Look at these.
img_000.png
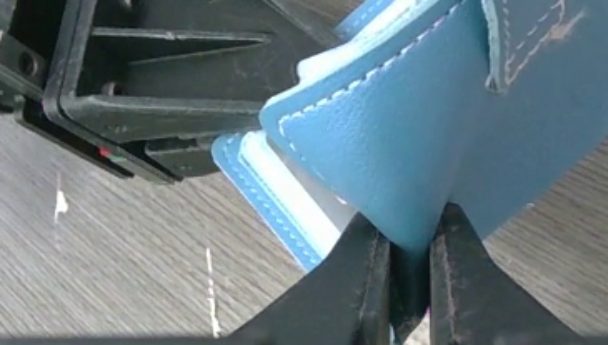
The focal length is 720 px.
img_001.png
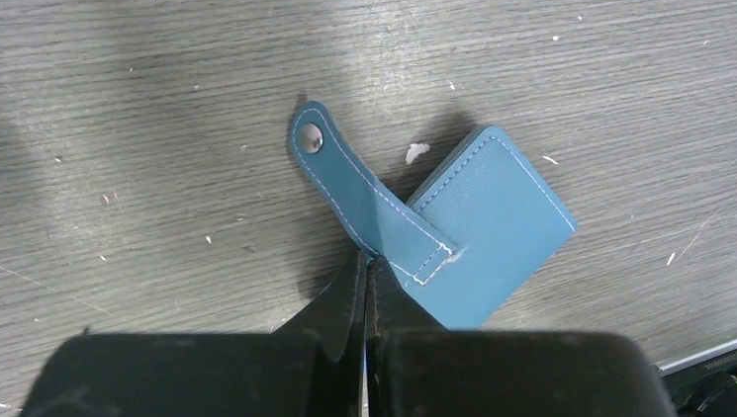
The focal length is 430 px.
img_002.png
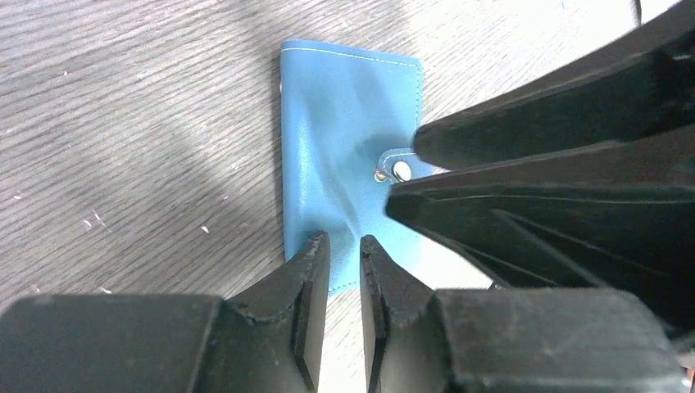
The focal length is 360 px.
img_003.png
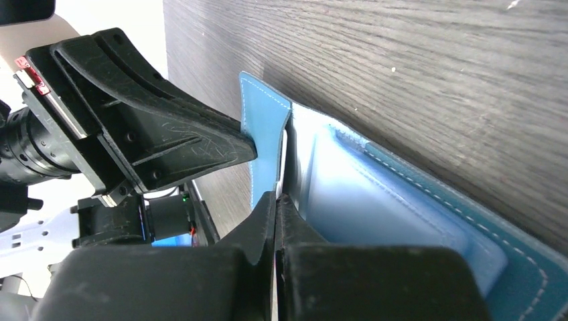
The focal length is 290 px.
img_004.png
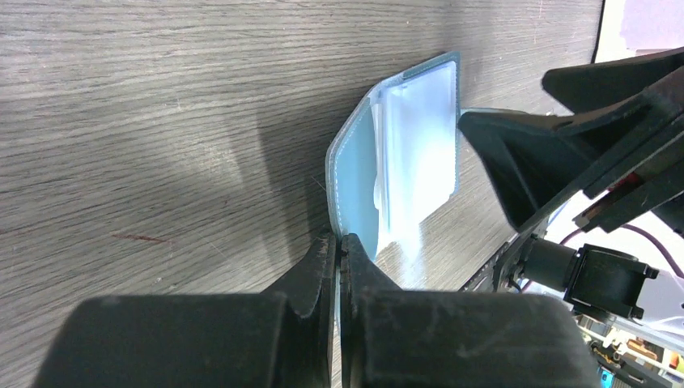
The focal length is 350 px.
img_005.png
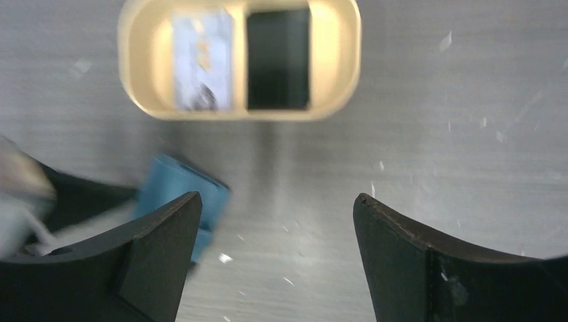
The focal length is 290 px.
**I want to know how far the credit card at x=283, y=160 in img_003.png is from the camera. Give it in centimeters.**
14.9 centimetres.

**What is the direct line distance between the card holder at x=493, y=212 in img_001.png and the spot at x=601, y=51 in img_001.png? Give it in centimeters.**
8.1 centimetres.

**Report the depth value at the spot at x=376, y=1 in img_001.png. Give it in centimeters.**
13.6 centimetres.

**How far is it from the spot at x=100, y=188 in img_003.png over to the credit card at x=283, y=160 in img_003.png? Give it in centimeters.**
11.8 centimetres.

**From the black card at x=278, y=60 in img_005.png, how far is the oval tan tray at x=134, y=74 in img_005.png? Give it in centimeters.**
12.3 centimetres.

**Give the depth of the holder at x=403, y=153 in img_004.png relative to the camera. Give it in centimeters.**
20.4 centimetres.

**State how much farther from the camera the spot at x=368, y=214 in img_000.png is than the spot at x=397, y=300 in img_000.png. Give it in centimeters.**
2.0 centimetres.

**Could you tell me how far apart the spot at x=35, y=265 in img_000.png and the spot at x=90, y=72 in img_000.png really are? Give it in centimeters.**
18.9 centimetres.

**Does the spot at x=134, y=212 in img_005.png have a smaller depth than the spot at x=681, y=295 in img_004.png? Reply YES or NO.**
YES.

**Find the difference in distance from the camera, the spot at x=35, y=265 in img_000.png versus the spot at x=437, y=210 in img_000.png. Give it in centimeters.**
23.8 centimetres.

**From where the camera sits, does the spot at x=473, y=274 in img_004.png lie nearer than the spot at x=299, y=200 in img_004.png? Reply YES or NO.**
NO.

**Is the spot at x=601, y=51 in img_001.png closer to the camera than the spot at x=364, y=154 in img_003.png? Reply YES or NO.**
NO.

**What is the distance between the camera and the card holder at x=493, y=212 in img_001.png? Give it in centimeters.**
15.7 centimetres.

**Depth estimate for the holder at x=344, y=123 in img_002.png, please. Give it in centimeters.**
14.5 centimetres.

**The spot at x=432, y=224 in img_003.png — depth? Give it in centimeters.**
8.2 centimetres.

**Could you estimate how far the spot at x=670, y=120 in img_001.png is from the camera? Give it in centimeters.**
19.7 centimetres.

